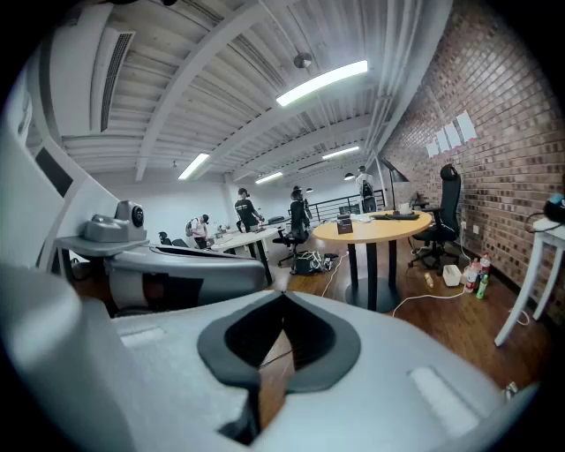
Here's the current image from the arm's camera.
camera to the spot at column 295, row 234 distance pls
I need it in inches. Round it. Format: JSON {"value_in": 85}
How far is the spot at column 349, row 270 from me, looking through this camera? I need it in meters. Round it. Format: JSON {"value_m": 1.74}
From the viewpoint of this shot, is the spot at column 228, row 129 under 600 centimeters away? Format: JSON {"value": true}
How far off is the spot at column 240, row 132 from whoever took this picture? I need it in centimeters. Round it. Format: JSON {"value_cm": 255}
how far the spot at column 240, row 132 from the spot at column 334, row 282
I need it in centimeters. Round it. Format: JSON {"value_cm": 336}
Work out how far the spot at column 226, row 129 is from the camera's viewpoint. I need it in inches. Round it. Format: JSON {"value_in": 96}
